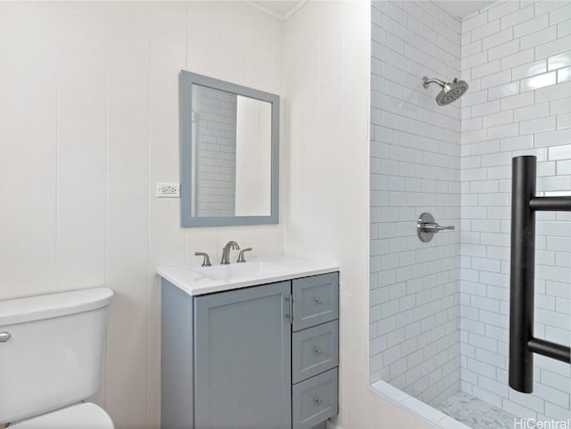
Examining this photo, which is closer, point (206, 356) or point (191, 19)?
point (206, 356)

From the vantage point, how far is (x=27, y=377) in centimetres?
120

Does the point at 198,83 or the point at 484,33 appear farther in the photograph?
the point at 484,33

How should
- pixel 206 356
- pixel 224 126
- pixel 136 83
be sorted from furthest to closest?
pixel 224 126 > pixel 136 83 > pixel 206 356

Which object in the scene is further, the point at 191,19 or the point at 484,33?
the point at 484,33

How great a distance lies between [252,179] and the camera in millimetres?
2017

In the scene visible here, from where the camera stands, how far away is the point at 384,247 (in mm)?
1694

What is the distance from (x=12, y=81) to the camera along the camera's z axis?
130 cm

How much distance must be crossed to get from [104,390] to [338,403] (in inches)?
47.3

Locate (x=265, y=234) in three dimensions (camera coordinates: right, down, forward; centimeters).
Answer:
(-13, 13, 207)

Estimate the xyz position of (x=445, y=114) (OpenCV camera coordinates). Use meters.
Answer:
(1.04, -0.66, 2.12)

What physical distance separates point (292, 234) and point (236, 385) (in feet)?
3.17

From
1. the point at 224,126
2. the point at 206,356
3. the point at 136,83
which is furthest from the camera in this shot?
the point at 224,126

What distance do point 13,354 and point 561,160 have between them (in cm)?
276

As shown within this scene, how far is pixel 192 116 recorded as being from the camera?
175 cm

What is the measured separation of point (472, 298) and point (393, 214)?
1001 mm

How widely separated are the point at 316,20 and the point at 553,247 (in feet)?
6.14

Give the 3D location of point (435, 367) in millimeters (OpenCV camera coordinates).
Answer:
(931, 953, 2025)

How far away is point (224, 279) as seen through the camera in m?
1.47

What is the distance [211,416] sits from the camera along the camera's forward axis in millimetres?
1336

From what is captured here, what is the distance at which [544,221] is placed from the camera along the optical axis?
6.06 feet

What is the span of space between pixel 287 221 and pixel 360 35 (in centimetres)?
114

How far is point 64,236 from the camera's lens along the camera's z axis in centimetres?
141
